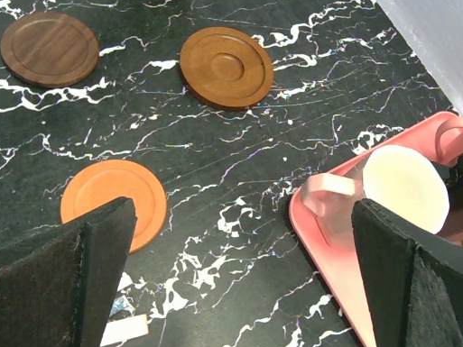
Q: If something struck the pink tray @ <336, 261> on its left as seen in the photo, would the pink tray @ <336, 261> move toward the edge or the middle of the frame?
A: the edge
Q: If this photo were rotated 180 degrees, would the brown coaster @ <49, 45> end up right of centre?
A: yes
